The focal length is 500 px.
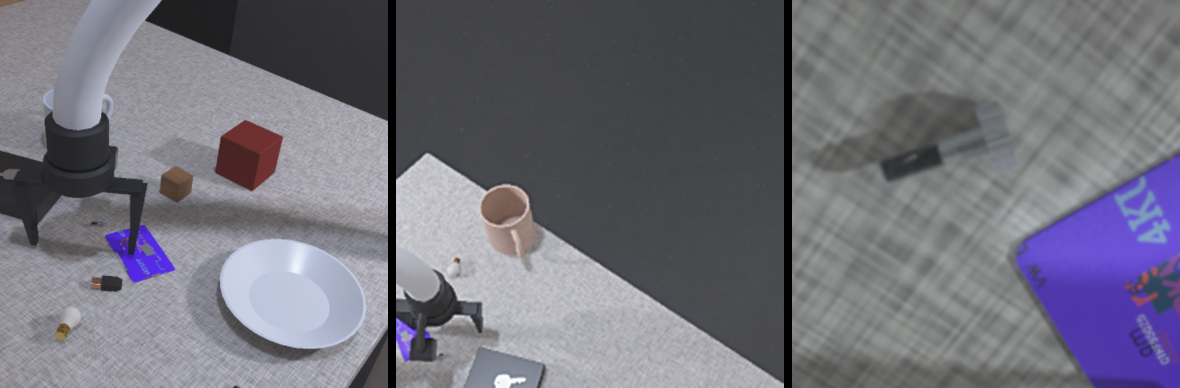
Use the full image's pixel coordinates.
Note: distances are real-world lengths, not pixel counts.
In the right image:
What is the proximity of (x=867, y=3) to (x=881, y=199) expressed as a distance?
28mm

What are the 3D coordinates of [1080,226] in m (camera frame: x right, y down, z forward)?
(0.015, 0.005, 0.080)

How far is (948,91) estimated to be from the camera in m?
0.073

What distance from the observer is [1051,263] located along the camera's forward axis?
0.266 ft

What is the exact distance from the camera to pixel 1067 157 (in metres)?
0.077

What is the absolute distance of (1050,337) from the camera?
8.6 cm

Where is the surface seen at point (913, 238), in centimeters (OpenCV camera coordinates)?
(-1.1, 0.7, 7.9)

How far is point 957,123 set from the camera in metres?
0.074

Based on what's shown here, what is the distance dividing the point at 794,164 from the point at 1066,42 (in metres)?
0.044

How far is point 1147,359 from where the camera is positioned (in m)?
0.088

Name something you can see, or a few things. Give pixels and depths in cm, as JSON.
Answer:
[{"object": "bolt", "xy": [957, 148], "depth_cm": 6.9}]

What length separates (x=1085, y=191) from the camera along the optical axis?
0.079 meters

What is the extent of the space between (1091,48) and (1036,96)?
0.010 meters

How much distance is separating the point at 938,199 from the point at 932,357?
0.028m

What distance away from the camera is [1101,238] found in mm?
81
